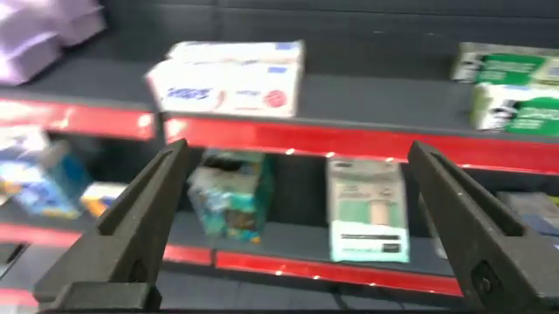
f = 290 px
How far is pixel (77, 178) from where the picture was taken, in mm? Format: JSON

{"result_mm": 708}

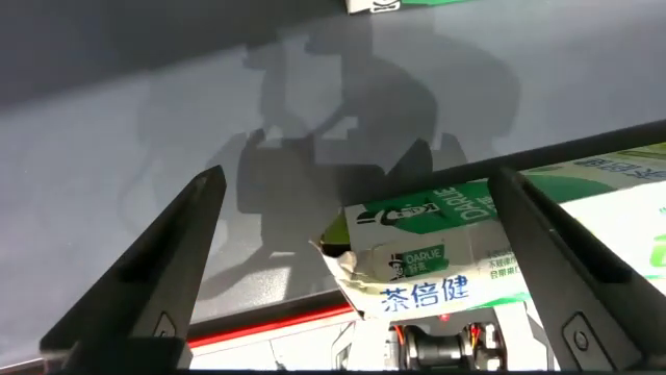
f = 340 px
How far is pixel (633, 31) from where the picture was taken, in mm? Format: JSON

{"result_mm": 164}

